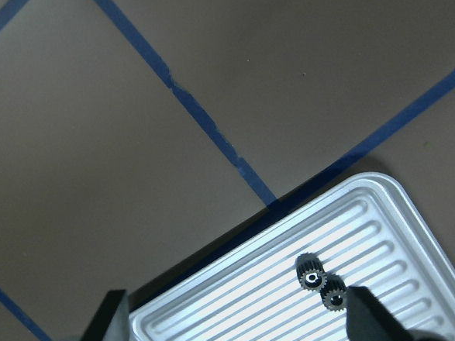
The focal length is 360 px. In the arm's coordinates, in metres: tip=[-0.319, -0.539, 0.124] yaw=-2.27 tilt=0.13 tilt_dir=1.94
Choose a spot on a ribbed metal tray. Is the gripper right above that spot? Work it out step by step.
Ribbed metal tray: at (246, 304)
Spot straight below the gripper: (234, 209)
Offset right in the picture: about 0.009 m
Offset up in the picture: about -0.082 m
Picture right, in the arm's axes = (cos(yaw), sin(yaw)) = (cos(-2.27), sin(-2.27)) = (-0.644, -0.765)
Picture up, in the arm's axes = (-sin(yaw), cos(yaw)) = (0.765, -0.644)
Move = offset right * picture right + offset up * picture up = 0.009 * (-0.644, -0.765) + (-0.082) * (0.765, -0.644) = (-0.069, 0.046) m
New position = tip + move = (-0.319, -0.539) + (-0.069, 0.046) = (-0.388, -0.493) m
Distance to move = sqrt((-0.069)^2 + 0.046^2) = 0.083 m
Lined up (within 0.02 m)? 0.083 >= 0.02, so no
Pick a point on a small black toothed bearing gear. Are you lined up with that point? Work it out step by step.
Small black toothed bearing gear: at (311, 274)
Spot straight below the gripper: (234, 209)
Offset right in the picture: about 0.060 m
Offset up in the picture: about -0.051 m
Picture right, in the arm's axes = (cos(yaw), sin(yaw)) = (cos(-2.27), sin(-2.27)) = (-0.644, -0.765)
Picture up, in the arm's axes = (-sin(yaw), cos(yaw)) = (0.765, -0.644)
Move = offset right * picture right + offset up * picture up = 0.060 * (-0.644, -0.765) + (-0.051) * (0.765, -0.644) = (-0.078, -0.013) m
New position = tip + move = (-0.319, -0.539) + (-0.078, -0.013) = (-0.397, -0.552) m
Distance to move = sqrt((-0.078)^2 + (-0.013)^2) = 0.079 m
Lined up (within 0.02 m)? 0.079 >= 0.02, so no
